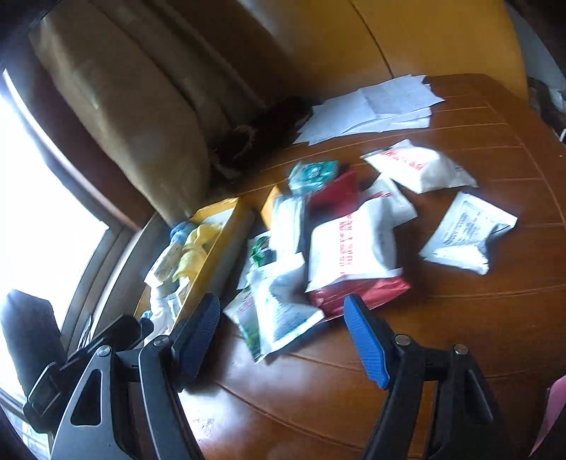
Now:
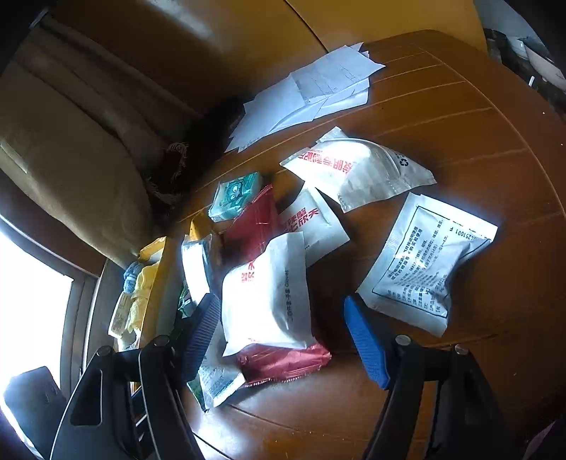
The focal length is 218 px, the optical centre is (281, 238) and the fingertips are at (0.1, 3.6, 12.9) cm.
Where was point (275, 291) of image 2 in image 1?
[373, 233]
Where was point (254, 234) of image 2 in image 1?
[340, 201]
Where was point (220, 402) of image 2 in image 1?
[283, 344]
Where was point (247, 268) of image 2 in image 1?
[344, 218]
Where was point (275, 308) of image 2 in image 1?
[373, 245]
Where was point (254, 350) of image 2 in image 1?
[341, 286]
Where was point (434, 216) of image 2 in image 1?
[475, 208]
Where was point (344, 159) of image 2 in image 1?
[417, 160]
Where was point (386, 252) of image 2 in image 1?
[442, 228]
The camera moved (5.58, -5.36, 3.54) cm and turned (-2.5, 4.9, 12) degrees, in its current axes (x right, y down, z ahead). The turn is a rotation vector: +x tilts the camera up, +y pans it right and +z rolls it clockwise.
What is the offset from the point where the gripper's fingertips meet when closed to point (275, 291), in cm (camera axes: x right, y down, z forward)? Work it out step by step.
Same point in image 1: (373, 233)
Lens distortion: small
With the camera's turn undone = (373, 233) rotated by (2.5, -4.9, -12) degrees = (348, 207)
Parallax in y = 207 - 291 = -84 px
Pixels from centre = 207 - 238 = -31 px
Depth = (focal length · move down - pixels from centre · move ahead) / parallax = (218 · (-5.36) - (-31) · 3.54) / (-84) = (-1168.48 - (-109.74)) / (-84) = -1058.74 / (-84) = 12.6 cm
Right of the camera = (x - centre x) · depth / focal length = (275 - 281) · 12.6 / 218 = -0.3 cm
Down from the camera = (y - centre y) · depth / focal length = (291 - 238) · 12.6 / 218 = 3.1 cm
From the fingertips = (right, down, depth) - fingertips = (-0.3, 3.1, 12.6) - (0.1, 3.6, 12.9) = (-0.4, -0.5, -0.3) cm
Between the fingers? yes
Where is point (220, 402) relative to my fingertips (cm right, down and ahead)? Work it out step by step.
Same point in image 1: (283, 344)
Lens distortion: too large to triangulate
Depth ≈ 13.9 cm
Right of the camera ≈ -5.2 cm
Down from the camera ≈ 13.7 cm
From the fingertips = (right, down, depth) - fingertips = (-5.2, 13.7, 13.9) - (0.1, 3.6, 12.9) = (-5.3, 10.1, 1.0) cm
Between the fingers? no
